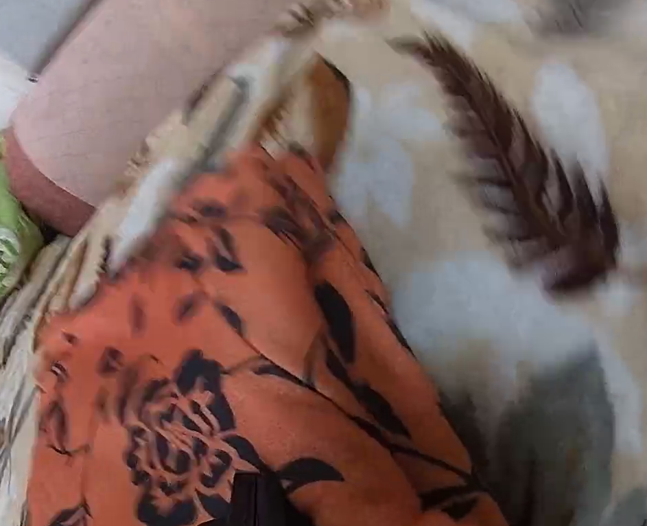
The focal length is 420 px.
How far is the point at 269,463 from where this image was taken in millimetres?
98

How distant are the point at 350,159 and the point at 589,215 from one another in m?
0.12

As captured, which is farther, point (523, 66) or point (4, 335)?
point (4, 335)

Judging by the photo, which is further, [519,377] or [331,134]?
[331,134]

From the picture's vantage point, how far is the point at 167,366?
0.471ft

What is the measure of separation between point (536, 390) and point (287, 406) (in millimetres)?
70

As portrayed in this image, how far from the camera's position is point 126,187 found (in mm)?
452

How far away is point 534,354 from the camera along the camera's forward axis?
11.0 cm

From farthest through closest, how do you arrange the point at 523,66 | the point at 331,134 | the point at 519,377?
the point at 331,134
the point at 523,66
the point at 519,377

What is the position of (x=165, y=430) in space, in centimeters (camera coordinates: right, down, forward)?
(-5.3, 5.6, 12.8)

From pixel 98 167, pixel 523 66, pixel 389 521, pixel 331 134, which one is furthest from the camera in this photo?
pixel 98 167

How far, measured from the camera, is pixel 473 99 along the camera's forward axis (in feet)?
0.60

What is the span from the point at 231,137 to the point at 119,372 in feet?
0.71

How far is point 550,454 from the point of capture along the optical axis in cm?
9.3

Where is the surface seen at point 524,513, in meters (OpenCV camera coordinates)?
(0.056, 0.060, 0.088)

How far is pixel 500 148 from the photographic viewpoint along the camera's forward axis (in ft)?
0.52

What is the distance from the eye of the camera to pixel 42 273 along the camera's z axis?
0.53 m

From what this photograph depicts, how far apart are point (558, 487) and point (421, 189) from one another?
0.12 meters

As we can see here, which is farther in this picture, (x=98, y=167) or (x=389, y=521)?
(x=98, y=167)

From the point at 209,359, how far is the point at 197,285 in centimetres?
3.5

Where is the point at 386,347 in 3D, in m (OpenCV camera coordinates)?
(0.018, 0.023, 0.116)

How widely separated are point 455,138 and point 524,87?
0.135 feet

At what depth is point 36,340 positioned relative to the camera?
1.436 ft
